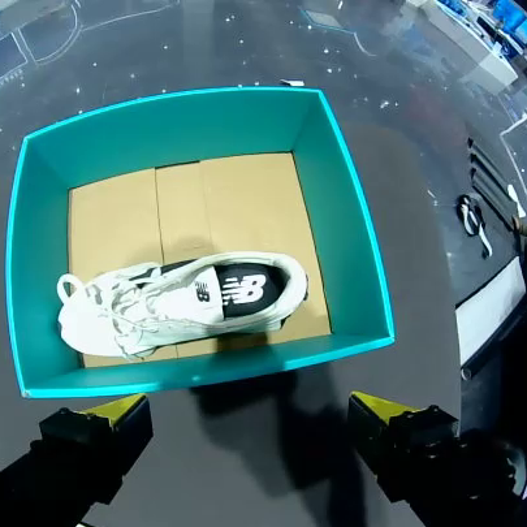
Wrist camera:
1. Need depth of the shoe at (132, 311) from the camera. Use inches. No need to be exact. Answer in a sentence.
The camera sees the shoe at (132, 311) at a depth of 10 inches.
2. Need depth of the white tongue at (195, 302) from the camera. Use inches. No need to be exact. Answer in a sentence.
The camera sees the white tongue at (195, 302) at a depth of 10 inches.
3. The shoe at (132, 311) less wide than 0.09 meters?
Yes
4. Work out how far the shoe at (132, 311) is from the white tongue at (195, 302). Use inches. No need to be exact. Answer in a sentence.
The actual distance between the shoe at (132, 311) and the white tongue at (195, 302) is close to 3 inches.
